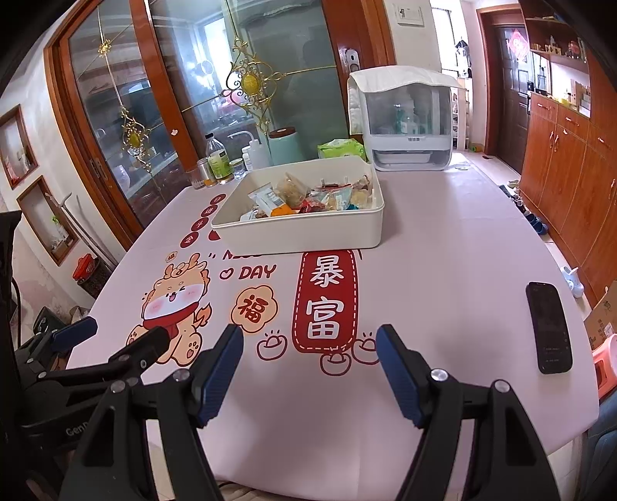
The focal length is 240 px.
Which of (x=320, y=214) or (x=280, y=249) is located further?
(x=280, y=249)

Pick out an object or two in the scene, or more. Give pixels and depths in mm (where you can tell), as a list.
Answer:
- white rectangular bin [301, 231]: 377 mm
- black phone [548, 332]

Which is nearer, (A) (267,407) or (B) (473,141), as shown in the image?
(A) (267,407)

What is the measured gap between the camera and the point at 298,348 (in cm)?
29.2

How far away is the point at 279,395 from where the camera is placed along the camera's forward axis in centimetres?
25.0

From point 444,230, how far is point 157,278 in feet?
2.012

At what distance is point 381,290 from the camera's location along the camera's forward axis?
0.330m

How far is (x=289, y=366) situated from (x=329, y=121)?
735 millimetres

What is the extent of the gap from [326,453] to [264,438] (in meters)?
0.073

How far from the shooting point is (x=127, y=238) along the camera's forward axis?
3.699 ft

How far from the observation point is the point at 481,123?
1.973 metres

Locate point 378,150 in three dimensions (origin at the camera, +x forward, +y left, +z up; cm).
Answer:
(53.3, -17.5, 29.3)

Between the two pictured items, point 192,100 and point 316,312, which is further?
point 192,100

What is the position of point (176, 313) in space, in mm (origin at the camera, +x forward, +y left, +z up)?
(375, 244, -89)

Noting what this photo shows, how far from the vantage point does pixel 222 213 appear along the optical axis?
433 millimetres

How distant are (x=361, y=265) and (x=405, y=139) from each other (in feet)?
1.215

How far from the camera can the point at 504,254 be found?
31.4 cm

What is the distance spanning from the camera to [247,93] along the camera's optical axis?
608mm
